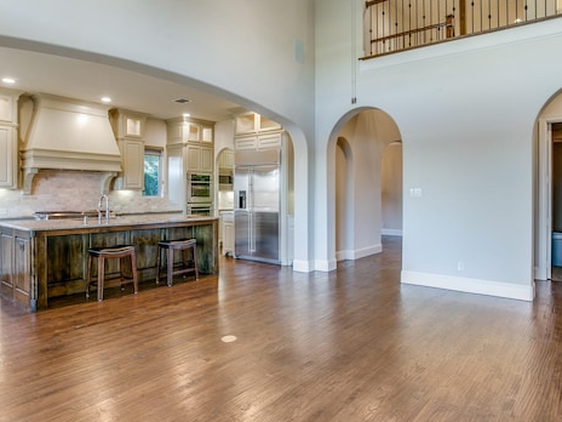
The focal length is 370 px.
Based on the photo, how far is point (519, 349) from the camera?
3.14 metres

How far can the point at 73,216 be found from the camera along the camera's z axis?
7.33 meters

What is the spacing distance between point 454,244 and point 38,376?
481 cm

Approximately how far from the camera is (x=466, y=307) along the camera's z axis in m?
4.36

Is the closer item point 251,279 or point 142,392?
point 142,392

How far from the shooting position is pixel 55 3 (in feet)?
11.1

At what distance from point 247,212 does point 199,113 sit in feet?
8.22

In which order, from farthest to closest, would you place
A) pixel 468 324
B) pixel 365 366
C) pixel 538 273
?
pixel 538 273
pixel 468 324
pixel 365 366

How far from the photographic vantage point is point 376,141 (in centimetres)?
816

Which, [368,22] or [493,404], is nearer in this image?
[493,404]

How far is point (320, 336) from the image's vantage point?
356 centimetres

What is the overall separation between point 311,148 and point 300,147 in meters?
0.19

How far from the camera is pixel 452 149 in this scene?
16.5 ft

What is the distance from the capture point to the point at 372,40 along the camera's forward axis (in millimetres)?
5875

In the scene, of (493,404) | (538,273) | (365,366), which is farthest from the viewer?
(538,273)

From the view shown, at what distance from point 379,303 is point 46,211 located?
20.3ft

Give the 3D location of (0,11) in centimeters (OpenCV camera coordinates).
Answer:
(-227, -162, 312)

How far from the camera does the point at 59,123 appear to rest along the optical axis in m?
6.88

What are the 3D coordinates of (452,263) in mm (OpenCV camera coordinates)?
(2416, 737, 5154)

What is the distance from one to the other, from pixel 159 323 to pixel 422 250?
367 cm

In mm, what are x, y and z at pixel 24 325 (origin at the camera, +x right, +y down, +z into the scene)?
(-2606, 1162, 4033)

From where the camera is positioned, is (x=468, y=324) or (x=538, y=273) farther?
(x=538, y=273)

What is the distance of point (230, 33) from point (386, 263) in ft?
15.7
